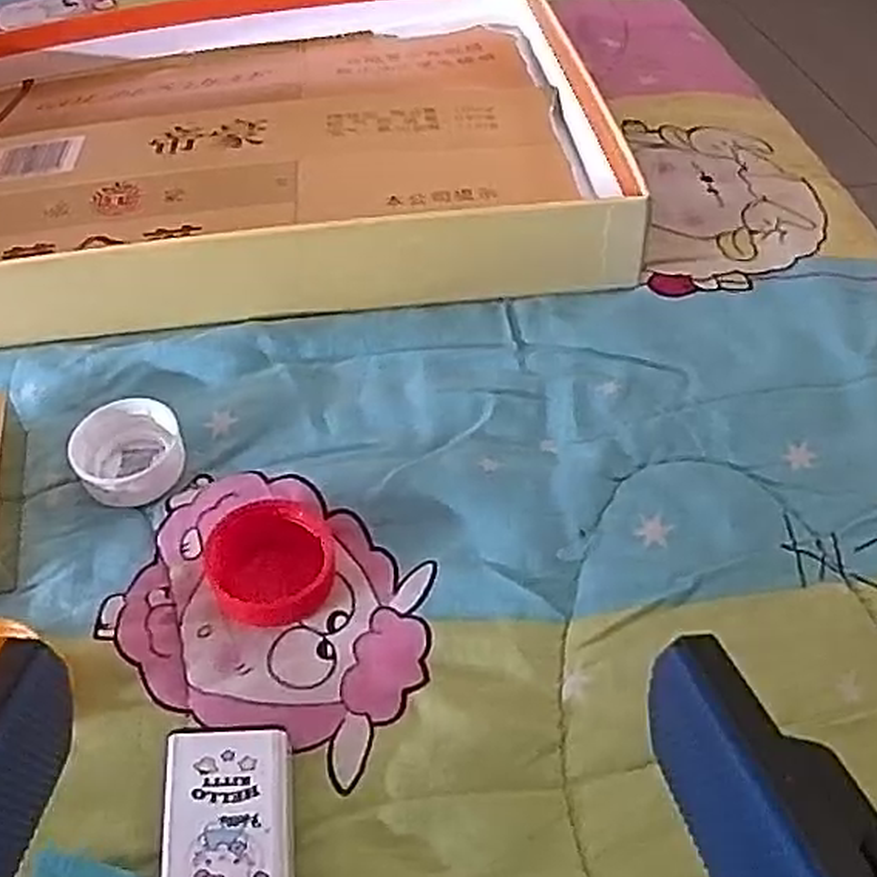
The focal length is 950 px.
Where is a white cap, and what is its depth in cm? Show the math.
Position in the image: (125, 451)
Edges: (73, 469), (183, 439)
Apparent size = √((183 − 73)² + (469 − 439)²) = 114 px
True size ≈ 3.1 cm
Distance from the camera = focal length × true size ÷ apparent size = 950 × 3.1 ÷ 114 = 25.8 cm
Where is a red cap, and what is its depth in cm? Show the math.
Position in the image: (272, 564)
Edges: (201, 562), (335, 562)
Apparent size = 335 − 201 = 134 px
True size ≈ 3.2 cm
Distance from the camera = focal length × true size ÷ apparent size = 950 × 3.2 ÷ 134 = 22.7 cm
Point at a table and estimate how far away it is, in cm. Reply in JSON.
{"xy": [763, 402], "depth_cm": 25.2}
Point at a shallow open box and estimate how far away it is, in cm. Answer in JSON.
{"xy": [207, 294], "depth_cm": 28.8}
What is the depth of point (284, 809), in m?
0.174
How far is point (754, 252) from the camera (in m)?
0.301
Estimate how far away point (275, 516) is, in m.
0.225
